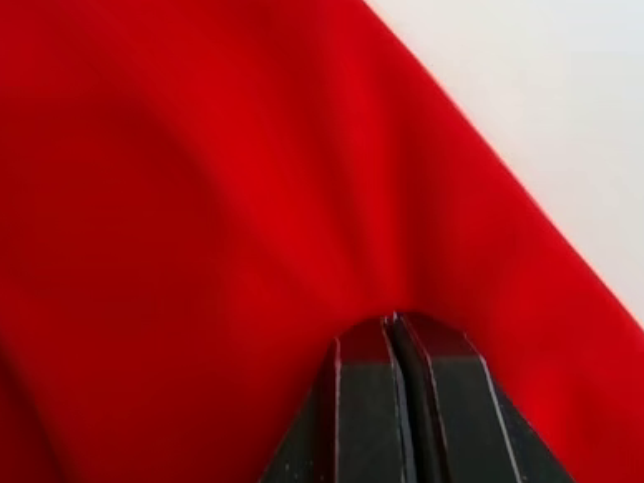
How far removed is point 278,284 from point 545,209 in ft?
0.150

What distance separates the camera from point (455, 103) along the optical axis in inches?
4.25

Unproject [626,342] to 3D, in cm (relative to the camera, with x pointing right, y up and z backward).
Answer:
(4.4, -1.5, -9.1)

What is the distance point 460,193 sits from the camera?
0.099 meters

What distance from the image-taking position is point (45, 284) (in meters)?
0.087

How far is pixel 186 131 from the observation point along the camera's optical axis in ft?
0.322

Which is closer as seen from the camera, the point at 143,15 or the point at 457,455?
the point at 457,455

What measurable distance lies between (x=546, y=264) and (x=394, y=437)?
45mm

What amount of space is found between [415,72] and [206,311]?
0.051 m

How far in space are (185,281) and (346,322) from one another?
0.075 feet

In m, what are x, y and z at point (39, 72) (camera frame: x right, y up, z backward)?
(-0.042, 0.025, -0.099)

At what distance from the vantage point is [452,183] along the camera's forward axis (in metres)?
0.099

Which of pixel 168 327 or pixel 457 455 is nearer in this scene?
pixel 457 455

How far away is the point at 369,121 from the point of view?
10.0 cm

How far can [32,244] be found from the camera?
0.089 metres

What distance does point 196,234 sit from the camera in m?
0.093

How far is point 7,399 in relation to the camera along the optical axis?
83mm

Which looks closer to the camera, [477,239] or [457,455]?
[457,455]

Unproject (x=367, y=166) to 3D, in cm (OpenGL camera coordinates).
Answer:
(0.7, 1.1, -9.8)

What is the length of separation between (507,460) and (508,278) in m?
0.038
